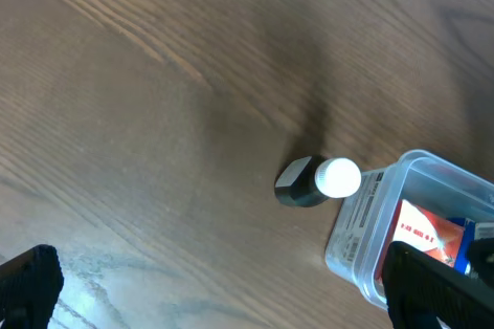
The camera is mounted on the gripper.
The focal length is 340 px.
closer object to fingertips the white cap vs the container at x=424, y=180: white cap
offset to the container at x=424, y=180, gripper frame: right 0.197 m, down 0.101 m and forward 0.198 m
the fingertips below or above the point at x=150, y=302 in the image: above
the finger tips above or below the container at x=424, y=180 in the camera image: below
